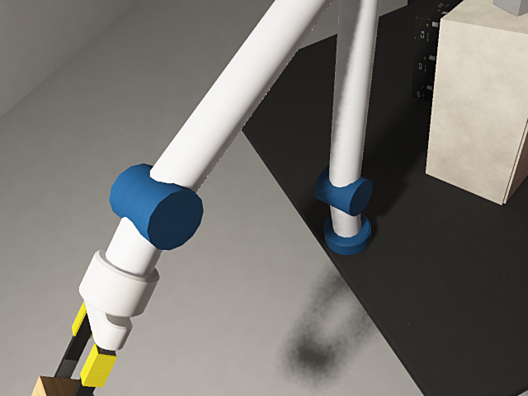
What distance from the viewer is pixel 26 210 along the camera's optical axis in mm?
2115

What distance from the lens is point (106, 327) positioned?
414mm

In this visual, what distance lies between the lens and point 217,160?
0.459 m

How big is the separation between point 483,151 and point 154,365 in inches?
46.73

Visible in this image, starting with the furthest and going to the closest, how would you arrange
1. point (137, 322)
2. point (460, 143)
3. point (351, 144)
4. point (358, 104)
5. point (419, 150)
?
point (137, 322), point (419, 150), point (460, 143), point (351, 144), point (358, 104)

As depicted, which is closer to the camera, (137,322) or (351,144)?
(351,144)

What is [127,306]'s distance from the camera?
0.433 metres

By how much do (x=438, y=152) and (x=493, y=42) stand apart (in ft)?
0.852

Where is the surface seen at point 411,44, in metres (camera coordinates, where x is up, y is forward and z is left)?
(0.472, 1.287, -0.452)

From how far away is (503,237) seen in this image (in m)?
0.773

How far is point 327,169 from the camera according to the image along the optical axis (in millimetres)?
741

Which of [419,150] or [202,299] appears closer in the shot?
[419,150]

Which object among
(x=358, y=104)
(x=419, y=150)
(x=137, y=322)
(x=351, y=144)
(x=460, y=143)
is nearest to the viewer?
(x=358, y=104)

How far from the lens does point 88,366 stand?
0.420 m

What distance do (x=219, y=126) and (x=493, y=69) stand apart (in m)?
0.481

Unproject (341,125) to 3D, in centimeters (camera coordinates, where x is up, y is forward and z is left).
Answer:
(11.1, 64.6, -12.0)

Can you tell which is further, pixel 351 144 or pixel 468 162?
pixel 468 162

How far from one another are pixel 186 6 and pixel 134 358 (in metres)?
3.066

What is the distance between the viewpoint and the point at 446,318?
0.692 m

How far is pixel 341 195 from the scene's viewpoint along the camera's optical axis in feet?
2.331

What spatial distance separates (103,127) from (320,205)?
6.478ft

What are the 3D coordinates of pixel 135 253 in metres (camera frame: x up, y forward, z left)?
(-0.057, 0.433, 0.132)

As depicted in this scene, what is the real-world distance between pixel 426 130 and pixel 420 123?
0.033 meters
